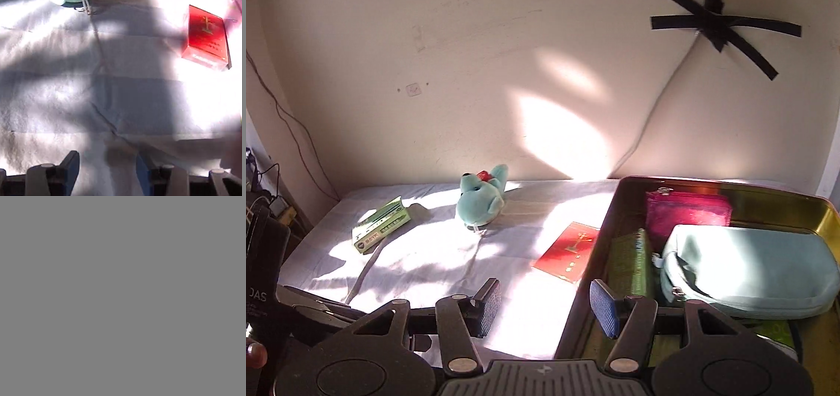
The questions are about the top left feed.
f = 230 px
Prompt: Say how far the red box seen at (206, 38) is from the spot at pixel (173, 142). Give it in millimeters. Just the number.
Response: 137

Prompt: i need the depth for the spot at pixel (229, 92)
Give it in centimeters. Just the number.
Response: 25.6

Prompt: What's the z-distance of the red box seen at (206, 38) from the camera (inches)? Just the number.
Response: 10.2

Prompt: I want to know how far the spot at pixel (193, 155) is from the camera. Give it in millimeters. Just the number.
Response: 209

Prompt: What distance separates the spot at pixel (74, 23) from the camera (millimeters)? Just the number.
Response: 253

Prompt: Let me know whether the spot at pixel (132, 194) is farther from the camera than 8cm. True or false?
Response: True

